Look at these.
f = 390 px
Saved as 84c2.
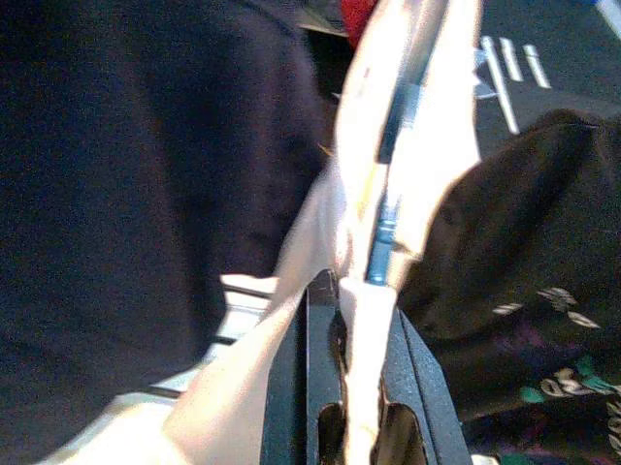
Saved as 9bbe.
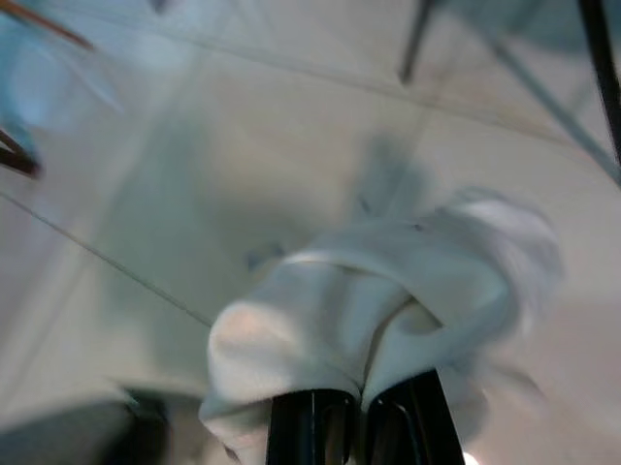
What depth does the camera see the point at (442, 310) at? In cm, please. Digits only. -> 8.5
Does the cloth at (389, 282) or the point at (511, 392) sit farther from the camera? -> point at (511, 392)
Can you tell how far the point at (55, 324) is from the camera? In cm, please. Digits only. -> 89.5
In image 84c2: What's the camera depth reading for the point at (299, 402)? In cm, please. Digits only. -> 6.7
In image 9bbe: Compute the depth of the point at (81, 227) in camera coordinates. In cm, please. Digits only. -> 96.5
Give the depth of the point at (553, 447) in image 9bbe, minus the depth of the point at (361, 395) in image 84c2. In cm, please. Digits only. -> 46.1
